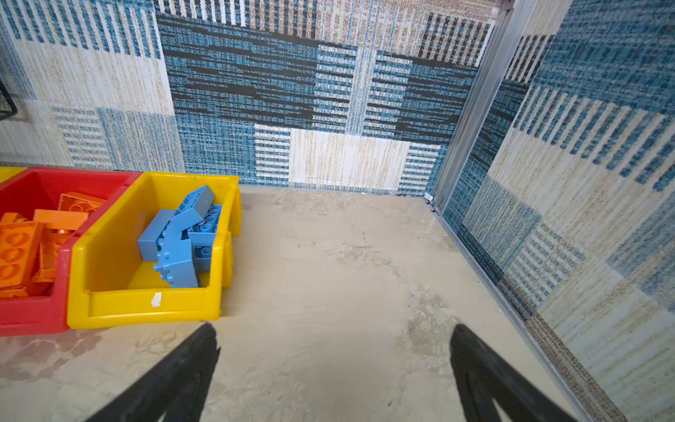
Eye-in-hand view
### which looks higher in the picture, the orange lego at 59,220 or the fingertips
the orange lego at 59,220

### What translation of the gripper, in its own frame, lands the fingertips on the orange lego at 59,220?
30.8cm to the left, 4.1cm down, 16.6cm forward

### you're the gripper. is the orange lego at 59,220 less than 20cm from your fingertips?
no

